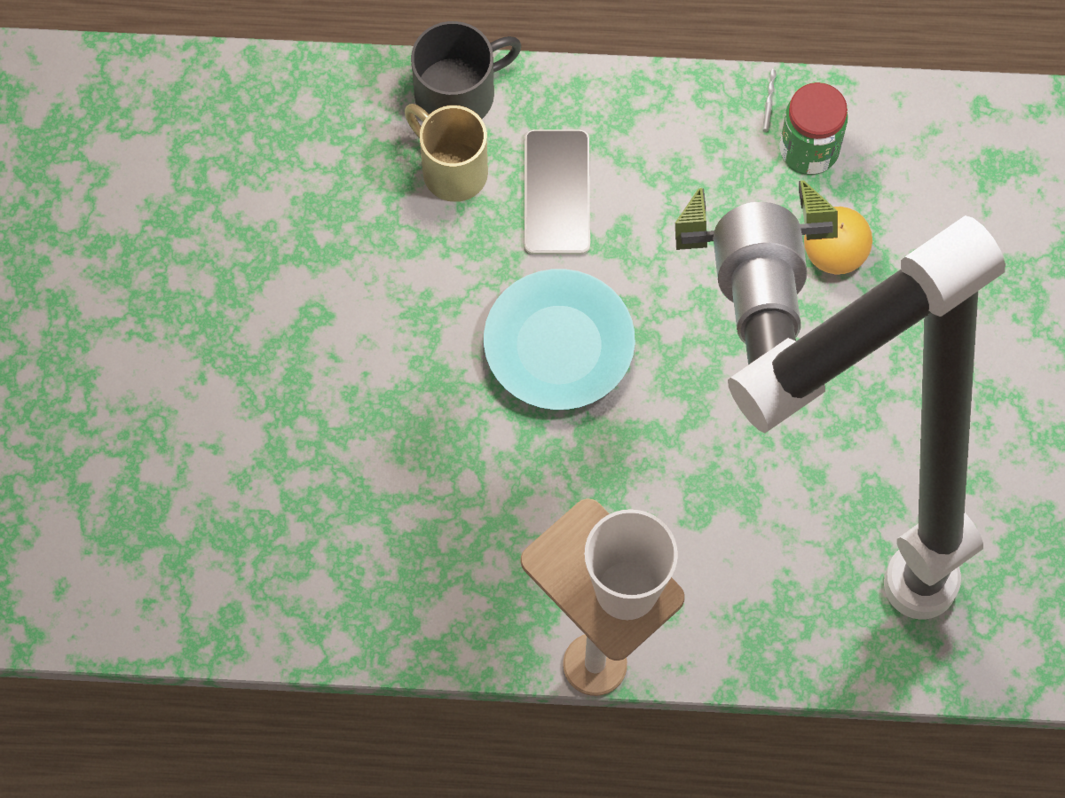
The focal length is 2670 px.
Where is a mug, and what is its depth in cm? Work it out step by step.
Position in the image: (451, 151)
Opposite edges: (441, 107), (468, 198)
Span in the image = √((468 − 441)² + (198 − 107)²) = 95 px
Physical span ≈ 10.3 cm
Distance from the camera = focal length × physical span / span in the image = 2670 × 10.3 / 95 = 289.5 cm
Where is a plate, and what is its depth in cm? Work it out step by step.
Position in the image: (559, 339)
Opposite edges: (484, 339), (634, 339)
Span in the image = 634 − 484 = 150 px
Physical span ≈ 15.5 cm
Distance from the camera = focal length × physical span / span in the image = 2670 × 15.5 / 150 = 275.9 cm
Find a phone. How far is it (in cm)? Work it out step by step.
Position in the image: (556, 192)
Opposite edges: (524, 192), (588, 192)
Span in the image = 588 − 524 = 64 px
Physical span ≈ 6.8 cm
Distance from the camera = focal length × physical span / span in the image = 2670 × 6.8 / 64 = 283.7 cm
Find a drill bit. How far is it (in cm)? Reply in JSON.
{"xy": [769, 102], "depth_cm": 286.4}
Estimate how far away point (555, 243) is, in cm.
280.6
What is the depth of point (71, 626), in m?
2.671
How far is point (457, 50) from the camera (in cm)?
286.7
